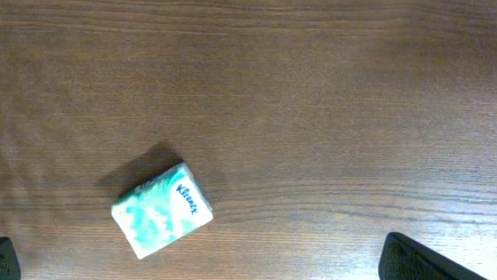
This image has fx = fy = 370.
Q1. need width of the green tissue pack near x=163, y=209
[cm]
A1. I'd put it at 7.3 centimeters.

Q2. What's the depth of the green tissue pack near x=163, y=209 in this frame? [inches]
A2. Somewhere near 12.3 inches.

